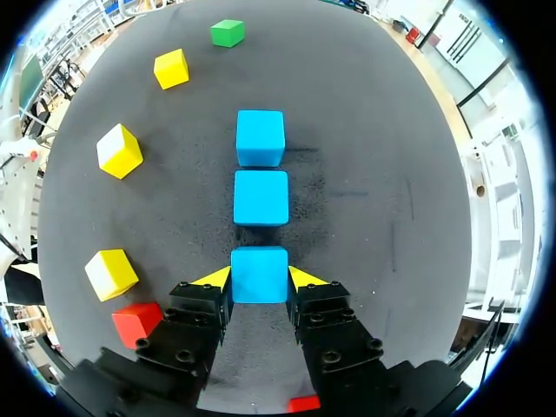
- Compute the depth of pixel (335,299) in camera coordinates.
- Estimated at 7 centimetres.
- Compute the depth of pixel (154,95) in camera coordinates.
- Estimated at 14 centimetres.
- Compute the depth of pixel (216,331) in camera coordinates.
- Estimated at 6 centimetres.
- Compute the depth of pixel (326,323) in camera coordinates.
- Estimated at 6 centimetres.
- Compute the depth of pixel (359,65) in camera coordinates.
- Estimated at 16 centimetres.
- Compute the depth of the end blue cube at (261,275) in camera coordinates.
- Estimated at 9 centimetres.
